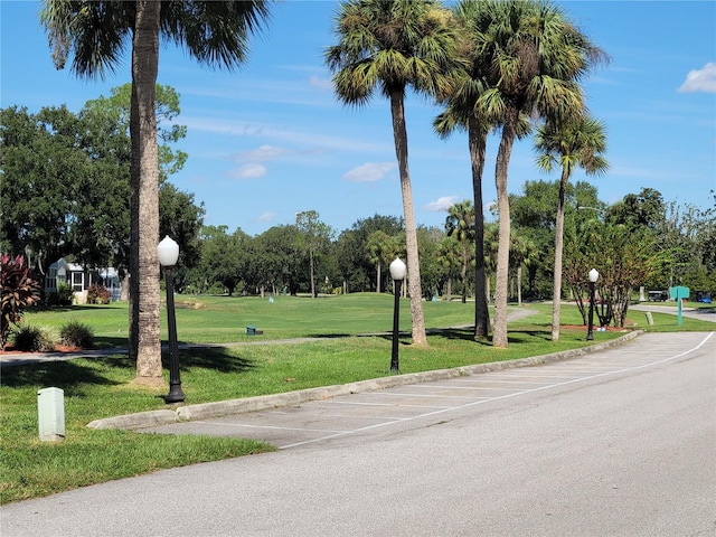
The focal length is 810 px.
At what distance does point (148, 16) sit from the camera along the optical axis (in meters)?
14.8

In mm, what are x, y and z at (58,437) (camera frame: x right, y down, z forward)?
(-3491, 1977, 9492)

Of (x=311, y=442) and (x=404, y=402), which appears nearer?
(x=311, y=442)

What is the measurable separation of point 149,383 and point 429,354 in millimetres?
10979

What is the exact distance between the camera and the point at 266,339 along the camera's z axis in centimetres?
2588

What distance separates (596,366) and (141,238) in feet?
44.5

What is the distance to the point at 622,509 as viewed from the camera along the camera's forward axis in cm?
665

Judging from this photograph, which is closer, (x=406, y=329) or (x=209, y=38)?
(x=209, y=38)

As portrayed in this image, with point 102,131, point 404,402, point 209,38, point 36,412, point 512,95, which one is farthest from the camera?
point 102,131

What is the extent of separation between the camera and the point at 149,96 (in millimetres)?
14781

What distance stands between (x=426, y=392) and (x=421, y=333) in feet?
31.1

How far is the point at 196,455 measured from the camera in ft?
29.2

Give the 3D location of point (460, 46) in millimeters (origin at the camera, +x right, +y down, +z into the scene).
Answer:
(3063, -6644, 24344)

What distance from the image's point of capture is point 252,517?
21.0ft

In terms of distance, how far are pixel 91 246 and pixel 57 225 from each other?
2.46 metres

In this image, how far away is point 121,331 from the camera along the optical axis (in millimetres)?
33406

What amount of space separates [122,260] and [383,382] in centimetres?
3924

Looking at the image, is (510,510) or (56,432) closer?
(510,510)

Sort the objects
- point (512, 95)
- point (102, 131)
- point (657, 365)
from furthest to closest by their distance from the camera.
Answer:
point (102, 131) → point (512, 95) → point (657, 365)

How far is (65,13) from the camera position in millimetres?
16172

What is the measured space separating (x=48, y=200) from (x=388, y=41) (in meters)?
28.2

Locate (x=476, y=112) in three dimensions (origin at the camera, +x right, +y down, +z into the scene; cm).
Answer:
(383, -507, 2642)

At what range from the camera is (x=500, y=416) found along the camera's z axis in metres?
12.3
